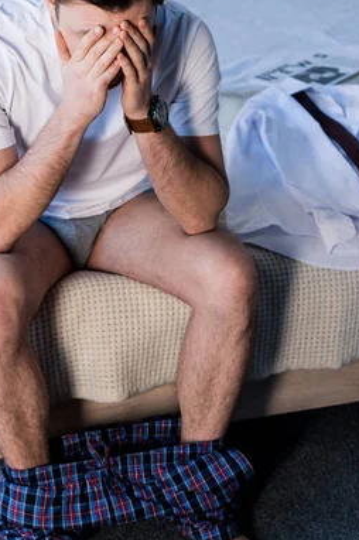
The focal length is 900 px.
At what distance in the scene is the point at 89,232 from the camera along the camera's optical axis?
154 centimetres

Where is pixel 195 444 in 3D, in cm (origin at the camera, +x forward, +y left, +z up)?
(150, -3, -29)

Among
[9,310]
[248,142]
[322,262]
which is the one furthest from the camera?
[248,142]

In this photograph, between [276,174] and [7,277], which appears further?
[276,174]

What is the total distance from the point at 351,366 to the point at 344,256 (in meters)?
0.22

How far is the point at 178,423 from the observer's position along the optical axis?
1.57 meters

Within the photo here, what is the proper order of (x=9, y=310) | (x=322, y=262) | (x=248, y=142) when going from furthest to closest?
(x=248, y=142)
(x=322, y=262)
(x=9, y=310)

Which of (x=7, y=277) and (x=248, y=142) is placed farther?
(x=248, y=142)

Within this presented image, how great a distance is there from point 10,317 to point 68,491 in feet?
1.03

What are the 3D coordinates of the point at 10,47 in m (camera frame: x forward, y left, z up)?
(1.36, 0.26, 0.34)

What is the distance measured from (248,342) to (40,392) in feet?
1.12

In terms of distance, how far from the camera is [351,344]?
1.62 meters

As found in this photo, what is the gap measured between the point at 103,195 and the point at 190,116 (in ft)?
0.67

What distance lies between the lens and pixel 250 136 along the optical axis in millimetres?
1869

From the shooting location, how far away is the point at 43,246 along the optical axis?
146cm

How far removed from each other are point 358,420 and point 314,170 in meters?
0.53

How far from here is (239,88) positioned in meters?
2.17

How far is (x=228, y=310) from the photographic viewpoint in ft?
4.65

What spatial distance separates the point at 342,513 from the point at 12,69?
0.97m

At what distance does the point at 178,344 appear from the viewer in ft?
4.97

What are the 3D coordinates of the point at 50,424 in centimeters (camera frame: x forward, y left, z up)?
(154, 22, -26)

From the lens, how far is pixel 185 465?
148 cm
